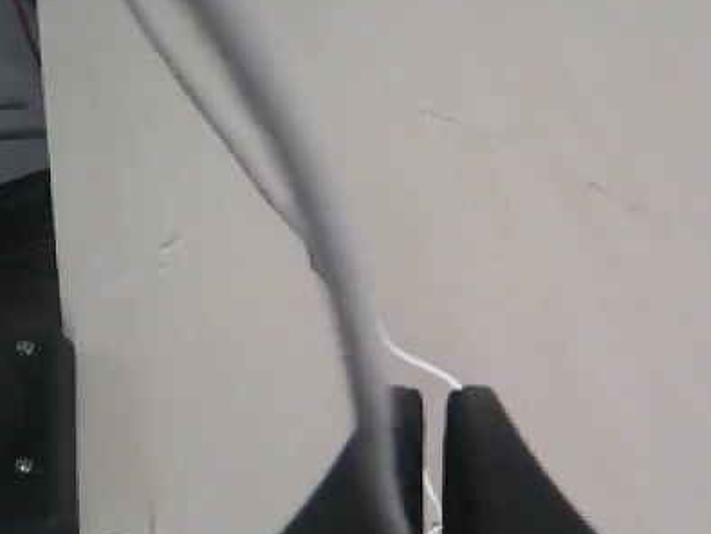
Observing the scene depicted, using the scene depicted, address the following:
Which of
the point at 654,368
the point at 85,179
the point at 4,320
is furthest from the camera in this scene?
the point at 85,179

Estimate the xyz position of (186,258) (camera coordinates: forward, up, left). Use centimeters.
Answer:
(58.3, 0.6, 10.7)

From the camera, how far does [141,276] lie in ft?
1.92

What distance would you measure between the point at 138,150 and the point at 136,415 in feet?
0.65

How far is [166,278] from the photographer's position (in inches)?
22.80

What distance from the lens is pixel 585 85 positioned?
57.5 centimetres

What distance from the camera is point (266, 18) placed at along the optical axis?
67.0 cm

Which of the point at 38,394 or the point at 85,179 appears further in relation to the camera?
the point at 85,179

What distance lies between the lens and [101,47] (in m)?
0.70

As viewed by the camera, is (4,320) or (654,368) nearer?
(654,368)

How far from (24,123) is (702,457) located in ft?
4.07

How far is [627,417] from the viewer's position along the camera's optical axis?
0.47m

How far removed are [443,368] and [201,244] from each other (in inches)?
7.23

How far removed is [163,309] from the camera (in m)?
0.57

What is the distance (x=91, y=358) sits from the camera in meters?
0.56

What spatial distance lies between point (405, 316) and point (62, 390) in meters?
0.20

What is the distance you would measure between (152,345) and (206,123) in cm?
16.8

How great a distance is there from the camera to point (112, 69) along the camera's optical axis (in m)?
0.68

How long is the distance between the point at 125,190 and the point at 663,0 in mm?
392

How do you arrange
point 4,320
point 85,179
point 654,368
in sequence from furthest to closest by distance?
1. point 85,179
2. point 4,320
3. point 654,368

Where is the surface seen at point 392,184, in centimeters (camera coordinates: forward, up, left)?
(57.3, 5.3, -2.4)

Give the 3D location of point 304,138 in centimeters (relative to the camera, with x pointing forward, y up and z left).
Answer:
(60.4, 8.8, 3.5)
